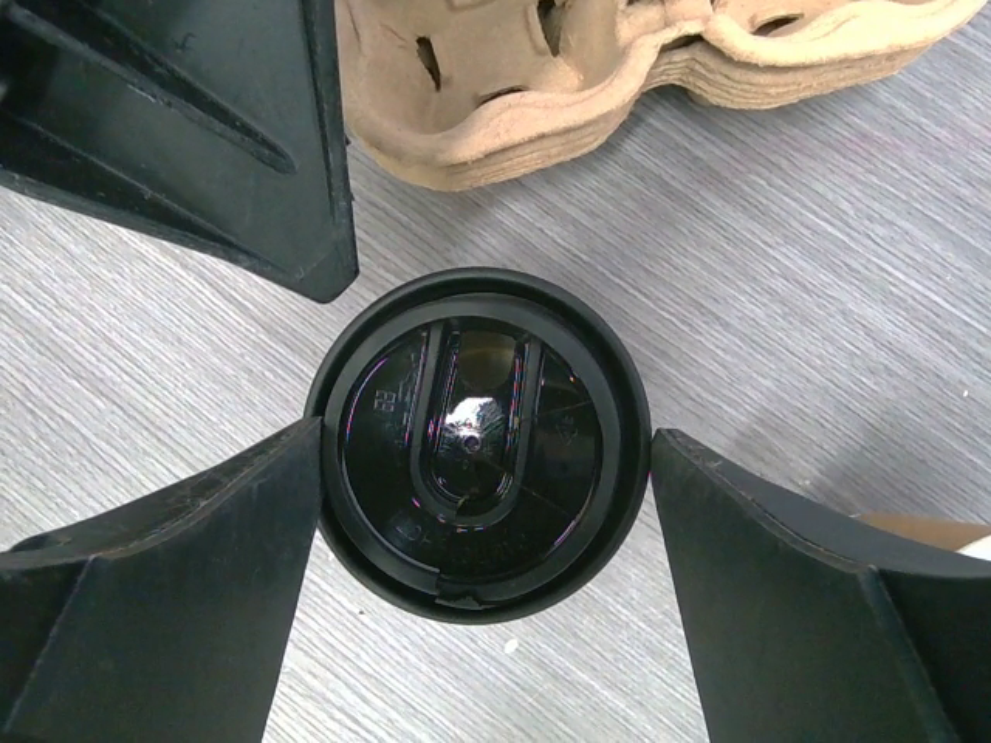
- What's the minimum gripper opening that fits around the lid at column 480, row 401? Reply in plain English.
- Probably around 78 mm.
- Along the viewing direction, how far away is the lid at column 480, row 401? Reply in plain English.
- About 146 mm.
